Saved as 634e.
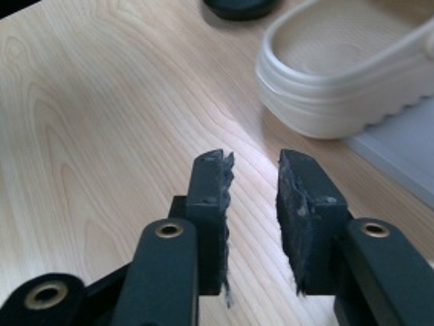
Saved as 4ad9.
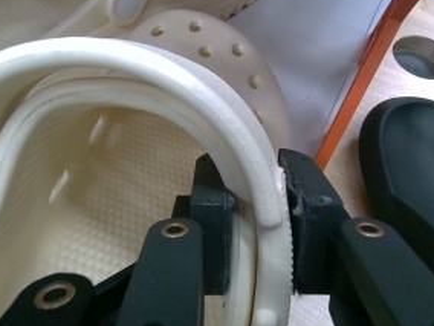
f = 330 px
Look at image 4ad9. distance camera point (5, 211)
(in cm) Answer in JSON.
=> {"value_cm": 9.3}
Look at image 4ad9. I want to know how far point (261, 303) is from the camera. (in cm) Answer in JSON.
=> {"value_cm": 7.6}
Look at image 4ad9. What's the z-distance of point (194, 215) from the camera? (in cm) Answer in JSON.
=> {"value_cm": 7.6}
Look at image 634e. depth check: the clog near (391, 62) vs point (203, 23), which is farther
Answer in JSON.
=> {"value": "point (203, 23)"}
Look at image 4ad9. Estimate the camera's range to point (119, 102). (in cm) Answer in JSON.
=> {"value_cm": 8.4}
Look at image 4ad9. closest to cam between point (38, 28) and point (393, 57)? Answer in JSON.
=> {"value": "point (38, 28)"}
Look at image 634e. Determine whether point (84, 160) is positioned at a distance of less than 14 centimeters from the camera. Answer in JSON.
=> {"value": false}
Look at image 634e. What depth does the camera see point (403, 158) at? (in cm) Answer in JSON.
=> {"value_cm": 20.8}
